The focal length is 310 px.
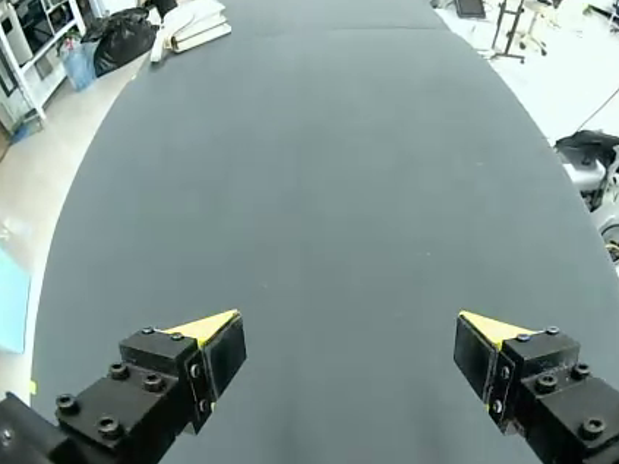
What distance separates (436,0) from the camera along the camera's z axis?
157.8cm

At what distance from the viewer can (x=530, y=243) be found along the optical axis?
26.0 centimetres

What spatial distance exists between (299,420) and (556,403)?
209 mm

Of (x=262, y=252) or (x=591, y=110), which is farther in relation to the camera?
(x=591, y=110)

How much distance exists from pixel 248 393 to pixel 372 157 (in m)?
0.272

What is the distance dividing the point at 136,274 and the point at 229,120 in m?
0.236

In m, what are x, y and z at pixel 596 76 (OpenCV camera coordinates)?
(2.684, -1.454, 1.693)

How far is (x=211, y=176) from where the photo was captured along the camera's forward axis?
34.8cm

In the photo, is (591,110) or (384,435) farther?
(591,110)

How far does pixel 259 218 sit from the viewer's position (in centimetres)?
31.1

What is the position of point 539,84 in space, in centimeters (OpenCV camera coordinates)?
(164.3, -106.6, 159.9)

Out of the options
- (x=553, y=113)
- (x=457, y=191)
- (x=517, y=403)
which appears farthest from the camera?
(x=553, y=113)

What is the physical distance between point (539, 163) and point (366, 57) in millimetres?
325

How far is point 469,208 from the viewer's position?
29.0cm

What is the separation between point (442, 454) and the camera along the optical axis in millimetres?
181

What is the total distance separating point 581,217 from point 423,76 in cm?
31.3

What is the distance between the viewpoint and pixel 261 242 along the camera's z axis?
29.7cm

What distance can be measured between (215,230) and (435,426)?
0.888 ft

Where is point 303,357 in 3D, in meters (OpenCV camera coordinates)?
(-0.007, 0.102, 0.238)

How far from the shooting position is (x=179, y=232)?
1.026 ft

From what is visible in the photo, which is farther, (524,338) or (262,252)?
(262,252)

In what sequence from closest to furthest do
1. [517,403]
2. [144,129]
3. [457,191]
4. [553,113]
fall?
[517,403]
[457,191]
[144,129]
[553,113]

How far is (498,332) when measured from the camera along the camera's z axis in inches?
3.25
